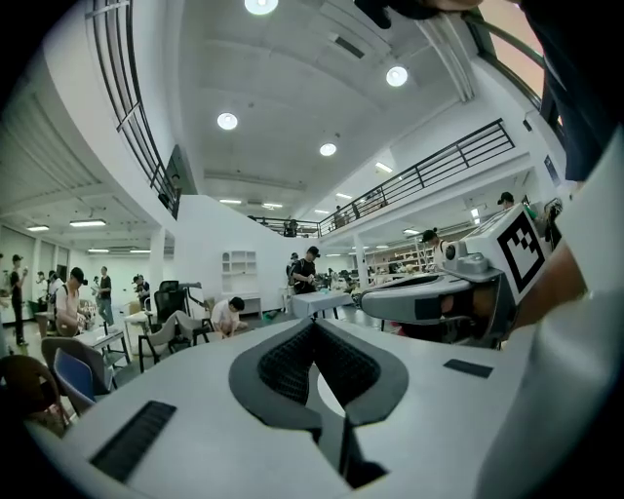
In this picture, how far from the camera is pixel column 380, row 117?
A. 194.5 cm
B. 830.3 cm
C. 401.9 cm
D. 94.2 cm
C.
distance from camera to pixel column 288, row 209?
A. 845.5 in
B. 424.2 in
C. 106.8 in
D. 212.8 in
B.
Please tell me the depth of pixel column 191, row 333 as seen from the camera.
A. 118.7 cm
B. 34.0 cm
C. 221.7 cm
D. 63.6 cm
A.
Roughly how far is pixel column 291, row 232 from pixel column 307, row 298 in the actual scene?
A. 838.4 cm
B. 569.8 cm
B.
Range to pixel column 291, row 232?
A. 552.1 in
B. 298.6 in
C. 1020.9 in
B.
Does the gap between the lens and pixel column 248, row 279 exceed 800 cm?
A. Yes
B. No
B.
